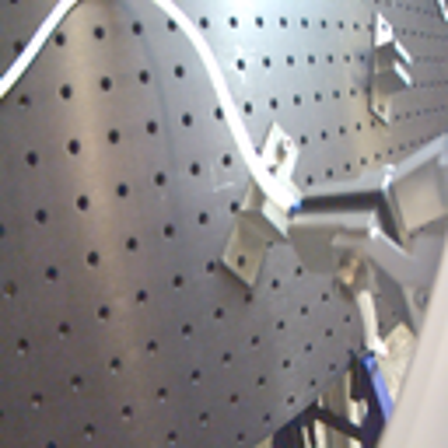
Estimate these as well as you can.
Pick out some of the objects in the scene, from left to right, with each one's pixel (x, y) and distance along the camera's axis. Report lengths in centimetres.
metal bracket: [257, 222], 24.2 cm
metal bracket: [390, 71], 31.6 cm

